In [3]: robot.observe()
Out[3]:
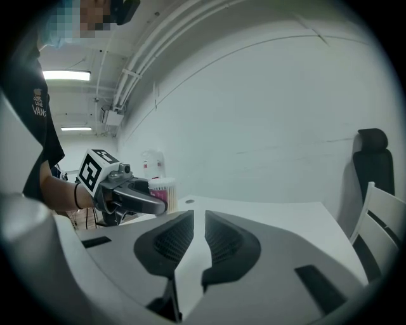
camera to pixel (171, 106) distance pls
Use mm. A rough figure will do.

about 1190 millimeters

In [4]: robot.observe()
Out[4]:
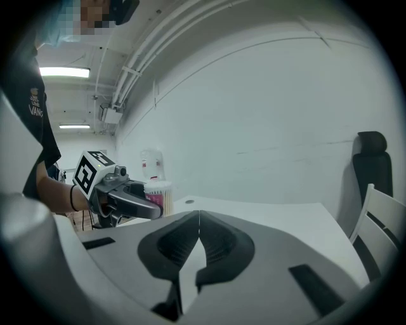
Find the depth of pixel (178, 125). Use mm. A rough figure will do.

about 1125 millimeters

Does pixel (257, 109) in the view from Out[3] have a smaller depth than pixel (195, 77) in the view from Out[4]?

yes

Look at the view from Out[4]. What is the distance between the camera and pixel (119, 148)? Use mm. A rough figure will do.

about 2889 millimeters

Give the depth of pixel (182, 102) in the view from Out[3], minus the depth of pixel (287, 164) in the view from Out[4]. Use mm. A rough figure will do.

519 millimeters

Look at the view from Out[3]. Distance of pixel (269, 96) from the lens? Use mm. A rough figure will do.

about 564 millimeters

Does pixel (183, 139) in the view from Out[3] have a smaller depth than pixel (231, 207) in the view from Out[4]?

no

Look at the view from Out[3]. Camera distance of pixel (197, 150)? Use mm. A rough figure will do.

about 1010 millimeters

